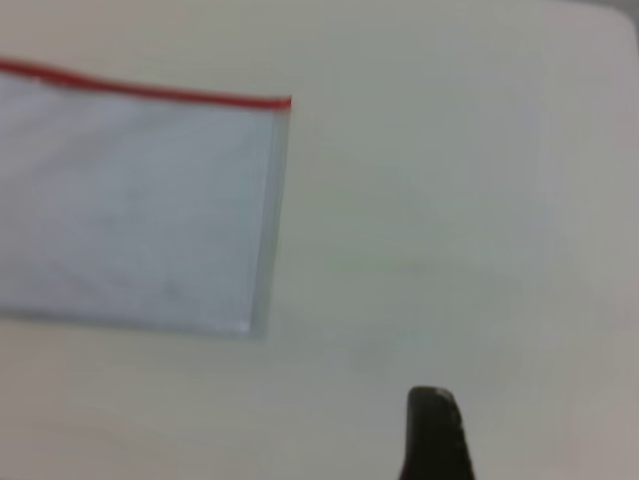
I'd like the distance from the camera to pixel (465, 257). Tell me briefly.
Seen from the camera, pixel (465, 257) lies at a depth of 56.2 cm.

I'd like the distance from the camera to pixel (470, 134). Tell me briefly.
Seen from the camera, pixel (470, 134) lies at a depth of 63.5 cm.

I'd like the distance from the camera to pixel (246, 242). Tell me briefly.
Seen from the camera, pixel (246, 242) lies at a depth of 55.3 cm.

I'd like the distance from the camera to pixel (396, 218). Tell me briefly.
Seen from the camera, pixel (396, 218) lies at a depth of 57.8 cm.

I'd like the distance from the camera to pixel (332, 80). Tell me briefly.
Seen from the camera, pixel (332, 80) lies at a depth of 65.9 cm.

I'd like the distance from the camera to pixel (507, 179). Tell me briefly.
Seen from the camera, pixel (507, 179) lies at a depth of 61.0 cm.

